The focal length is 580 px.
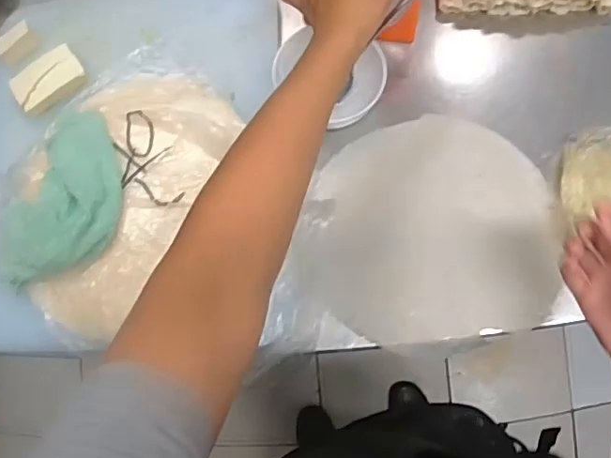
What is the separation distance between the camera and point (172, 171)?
523 mm

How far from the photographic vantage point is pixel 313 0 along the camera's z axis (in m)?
0.46

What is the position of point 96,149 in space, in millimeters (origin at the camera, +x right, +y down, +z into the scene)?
(-202, -72, 525)

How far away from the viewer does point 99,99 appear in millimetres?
551

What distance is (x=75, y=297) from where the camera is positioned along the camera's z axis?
501mm

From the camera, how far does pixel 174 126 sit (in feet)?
1.74

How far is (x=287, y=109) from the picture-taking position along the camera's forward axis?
1.298ft

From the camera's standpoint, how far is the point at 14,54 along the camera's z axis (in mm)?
568

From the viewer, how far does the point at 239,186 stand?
370 mm

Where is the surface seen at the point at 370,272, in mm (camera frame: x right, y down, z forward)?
(58, 39, 519)

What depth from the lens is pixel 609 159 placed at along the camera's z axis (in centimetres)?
47.7
